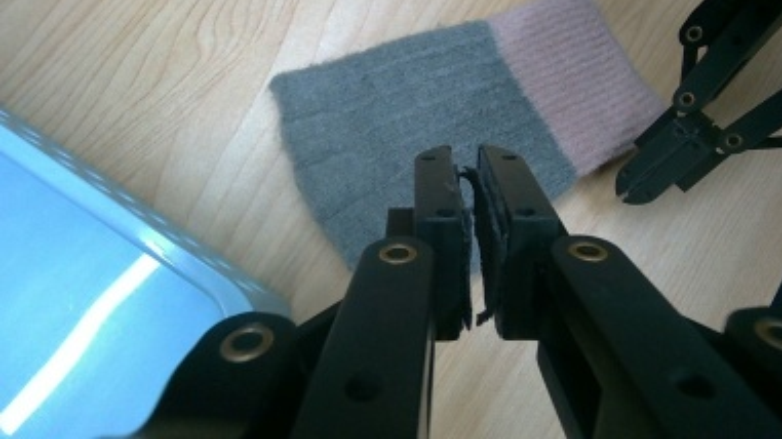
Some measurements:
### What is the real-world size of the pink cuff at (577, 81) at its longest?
8.2 cm

